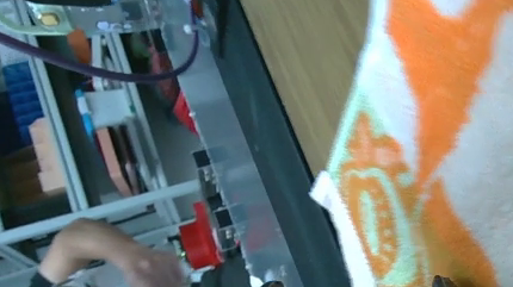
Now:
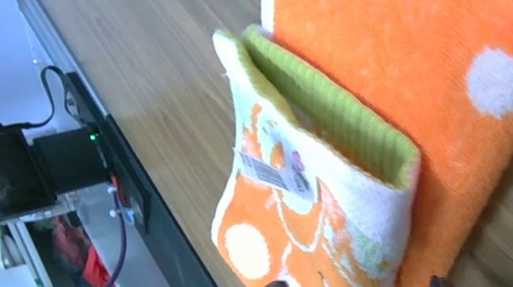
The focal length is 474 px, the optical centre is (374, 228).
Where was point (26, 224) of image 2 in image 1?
[123, 44]
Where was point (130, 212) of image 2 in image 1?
[204, 26]
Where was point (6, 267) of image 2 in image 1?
[105, 88]
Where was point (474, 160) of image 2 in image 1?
out of view
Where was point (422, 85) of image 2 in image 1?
out of view
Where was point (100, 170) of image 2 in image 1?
out of view
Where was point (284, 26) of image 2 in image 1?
out of view
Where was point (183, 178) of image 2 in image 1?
out of view
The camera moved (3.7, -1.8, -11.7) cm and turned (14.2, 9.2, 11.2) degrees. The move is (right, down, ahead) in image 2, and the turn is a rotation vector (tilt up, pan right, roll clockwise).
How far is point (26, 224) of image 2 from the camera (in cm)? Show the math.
In image 1: (123, 44)
Lens distortion: too large to triangulate
Depth by eye: about 210.3 cm
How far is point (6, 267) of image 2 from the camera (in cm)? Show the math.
In image 1: (105, 88)
Lens distortion: too large to triangulate
Depth by eye: about 193.8 cm
